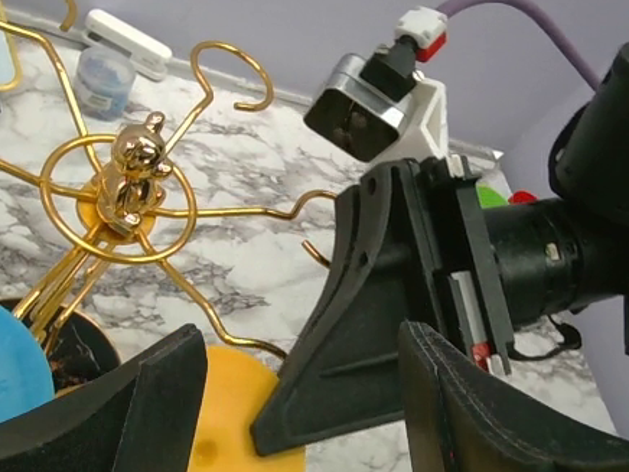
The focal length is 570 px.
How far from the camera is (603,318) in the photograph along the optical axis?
2.919 ft

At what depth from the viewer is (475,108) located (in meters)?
0.990

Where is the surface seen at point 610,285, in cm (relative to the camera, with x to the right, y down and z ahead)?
(13.8, 2.3, 25.8)

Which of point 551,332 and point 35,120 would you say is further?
point 551,332

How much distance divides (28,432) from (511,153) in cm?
112.6

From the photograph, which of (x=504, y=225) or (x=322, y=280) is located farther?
(x=322, y=280)

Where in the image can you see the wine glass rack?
[133,182]

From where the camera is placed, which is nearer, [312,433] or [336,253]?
[312,433]

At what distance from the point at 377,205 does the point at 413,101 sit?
6.1 centimetres

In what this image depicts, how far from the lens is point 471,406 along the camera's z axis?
0.086 m

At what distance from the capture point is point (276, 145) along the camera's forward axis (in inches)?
30.46

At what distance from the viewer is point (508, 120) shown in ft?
3.404

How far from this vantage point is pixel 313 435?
7.99 inches

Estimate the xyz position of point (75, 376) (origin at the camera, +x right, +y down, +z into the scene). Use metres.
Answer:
(-0.196, 0.115, 0.461)

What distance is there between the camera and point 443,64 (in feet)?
2.900

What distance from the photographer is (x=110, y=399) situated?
91 millimetres

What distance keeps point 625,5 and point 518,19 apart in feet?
0.590

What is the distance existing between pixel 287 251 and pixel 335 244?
0.424 meters
